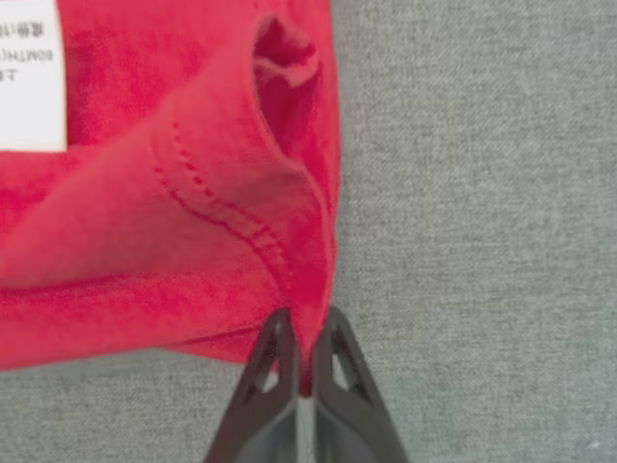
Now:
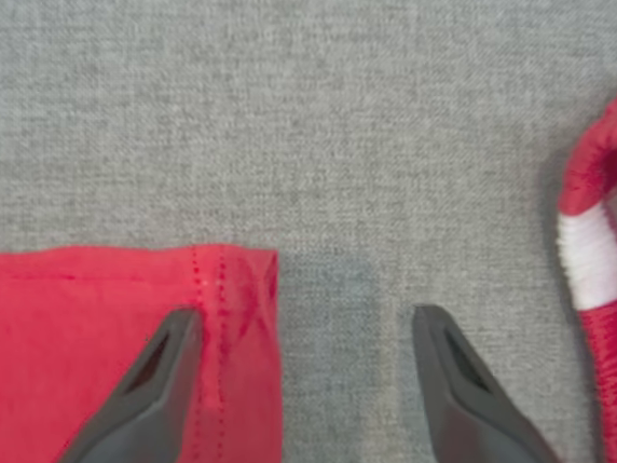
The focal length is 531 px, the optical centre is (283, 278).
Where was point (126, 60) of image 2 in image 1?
out of view
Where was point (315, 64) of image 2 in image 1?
out of view
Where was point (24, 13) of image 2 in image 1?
out of view
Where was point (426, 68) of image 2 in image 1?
out of view
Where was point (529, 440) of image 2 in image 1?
on the gripper
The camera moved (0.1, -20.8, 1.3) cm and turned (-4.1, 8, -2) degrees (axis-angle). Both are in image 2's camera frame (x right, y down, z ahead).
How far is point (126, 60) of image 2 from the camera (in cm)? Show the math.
Same point in image 1: out of view, so can't triangulate
Depth ~ 11.2 cm
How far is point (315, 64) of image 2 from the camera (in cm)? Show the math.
Same point in image 1: out of view, so can't triangulate
Depth ~ 11.7 cm
